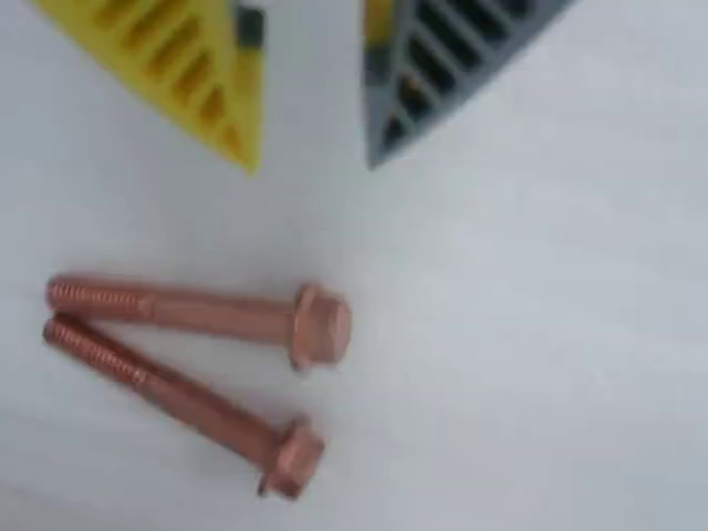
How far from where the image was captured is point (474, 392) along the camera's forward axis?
19.6cm

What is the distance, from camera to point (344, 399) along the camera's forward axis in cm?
19.6

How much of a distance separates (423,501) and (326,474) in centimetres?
3.7

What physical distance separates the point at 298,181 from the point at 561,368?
0.416ft

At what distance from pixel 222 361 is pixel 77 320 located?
0.188 ft

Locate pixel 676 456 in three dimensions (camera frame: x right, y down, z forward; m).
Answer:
(0.127, 0.075, 0.191)

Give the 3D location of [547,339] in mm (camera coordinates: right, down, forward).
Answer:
(80, 31, 196)

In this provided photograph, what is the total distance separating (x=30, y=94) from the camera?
21.0 cm

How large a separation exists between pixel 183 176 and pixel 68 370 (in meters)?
0.088

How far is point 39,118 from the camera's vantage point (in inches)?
8.23

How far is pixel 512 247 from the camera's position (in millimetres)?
199

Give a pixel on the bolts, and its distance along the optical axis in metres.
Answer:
[199, 316], 0.186 metres

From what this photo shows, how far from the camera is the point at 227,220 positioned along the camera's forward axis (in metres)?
0.204

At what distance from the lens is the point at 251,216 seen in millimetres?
204

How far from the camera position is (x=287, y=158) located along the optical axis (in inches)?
8.09
